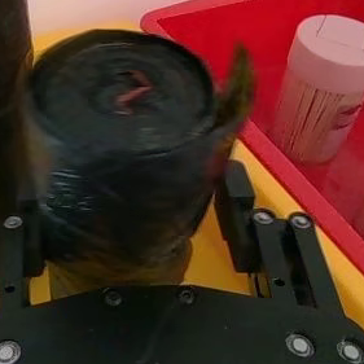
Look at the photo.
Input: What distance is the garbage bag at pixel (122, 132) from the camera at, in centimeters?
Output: 11.3 cm.
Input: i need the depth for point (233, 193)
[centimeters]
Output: 16.2 cm.
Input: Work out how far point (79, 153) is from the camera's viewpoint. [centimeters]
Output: 11.3 cm.
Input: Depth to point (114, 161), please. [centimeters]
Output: 11.1 cm.
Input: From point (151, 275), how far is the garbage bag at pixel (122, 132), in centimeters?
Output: 5.1 cm.
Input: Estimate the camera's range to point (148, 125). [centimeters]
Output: 11.5 cm.
